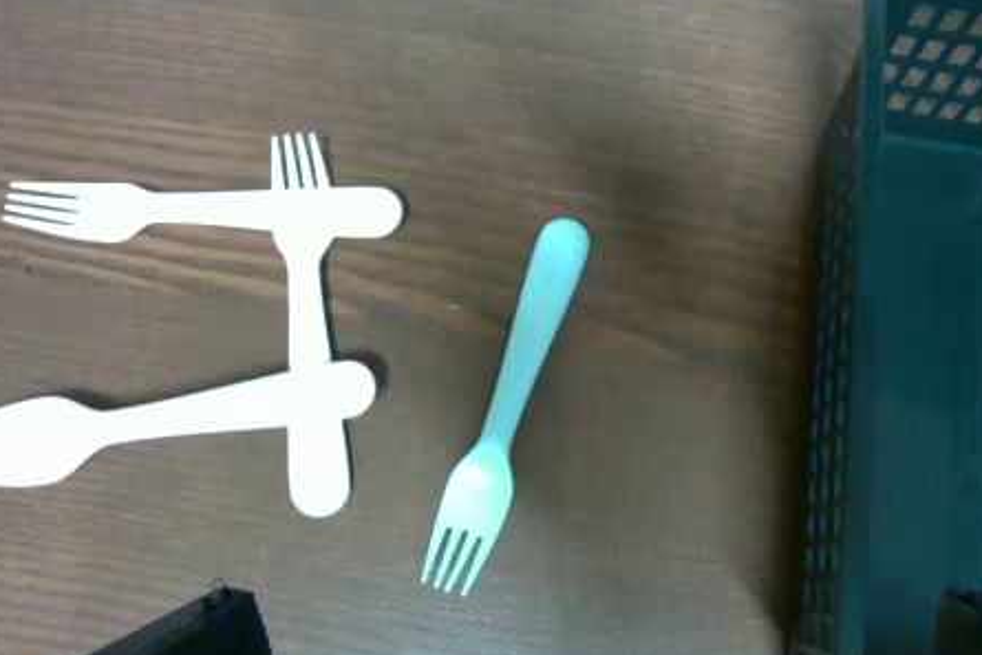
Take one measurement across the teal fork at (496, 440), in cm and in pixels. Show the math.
Physical span ≈ 16.1 cm
Opposite edges: (446, 592), (570, 221)
Span in the image = √((570 − 446)² + (592 − 221)²) = 391 px
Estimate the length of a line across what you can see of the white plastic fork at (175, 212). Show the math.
Physical span ≈ 16.8 cm
Opposite edges: (5, 210), (402, 216)
Span in the image = √((402 − 5)² + (216 − 210)²) = 397 px
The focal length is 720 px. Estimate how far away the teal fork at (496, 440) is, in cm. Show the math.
Depth = focal length × physical span ÷ span in the image = 720 × 16.1 ÷ 391 = 29.6 cm
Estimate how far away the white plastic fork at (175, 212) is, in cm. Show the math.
Depth = focal length × physical span ÷ span in the image = 720 × 16.8 ÷ 397 = 30.5 cm
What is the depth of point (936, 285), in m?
0.317
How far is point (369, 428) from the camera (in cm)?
28.8
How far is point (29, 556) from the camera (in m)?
0.268
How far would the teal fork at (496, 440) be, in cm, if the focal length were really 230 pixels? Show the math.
Depth = focal length × physical span ÷ span in the image = 230 × 16.1 ÷ 391 = 9.5 cm
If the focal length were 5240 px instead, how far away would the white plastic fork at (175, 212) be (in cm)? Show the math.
Depth = focal length × physical span ÷ span in the image = 5240 × 16.8 ÷ 397 = 221.7 cm
